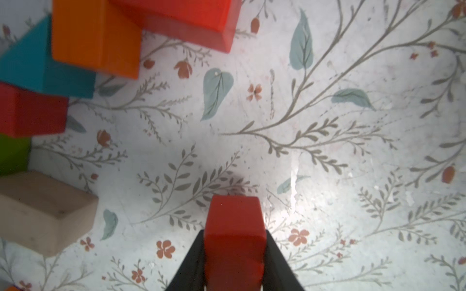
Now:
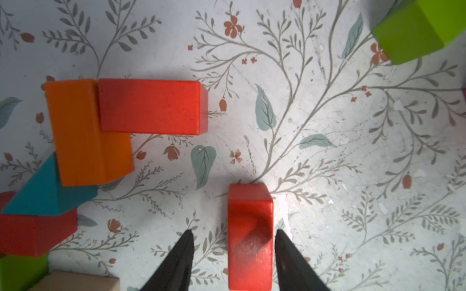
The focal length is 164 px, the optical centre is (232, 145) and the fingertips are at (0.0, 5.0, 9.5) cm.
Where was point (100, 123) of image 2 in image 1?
out of view
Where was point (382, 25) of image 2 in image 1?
out of view
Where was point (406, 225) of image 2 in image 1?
[431, 226]
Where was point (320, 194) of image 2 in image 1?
[340, 163]
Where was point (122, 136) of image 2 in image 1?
[132, 27]
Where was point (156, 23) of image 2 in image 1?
out of view
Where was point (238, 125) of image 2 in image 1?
[267, 54]
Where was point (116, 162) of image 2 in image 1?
[119, 52]
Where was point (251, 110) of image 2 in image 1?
[286, 39]
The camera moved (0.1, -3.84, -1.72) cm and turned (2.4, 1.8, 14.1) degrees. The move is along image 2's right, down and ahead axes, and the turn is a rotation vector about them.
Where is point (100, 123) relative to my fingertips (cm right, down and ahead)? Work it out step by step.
Same point in image 1: out of view, so can't triangulate
Estimated depth: about 9.8 cm
Right of the camera: about -8.0 cm
Down from the camera: about -1.2 cm
Offset = (right, down, depth) - fingertips = (-8.0, -1.2, 9.8) - (0.0, 5.0, 9.5) = (-8.0, -6.2, 0.3) cm
Between the fingers? no
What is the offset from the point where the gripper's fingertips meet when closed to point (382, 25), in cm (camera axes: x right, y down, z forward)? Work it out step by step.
Same point in image 1: out of view, so can't triangulate
Estimated depth: about 10.6 cm
Right of the camera: about 9.8 cm
Down from the camera: about -7.3 cm
Offset = (right, down, depth) - fingertips = (9.8, -7.3, 10.6) - (0.0, 5.0, 9.5) = (9.8, -12.3, 1.1) cm
Between the fingers? no
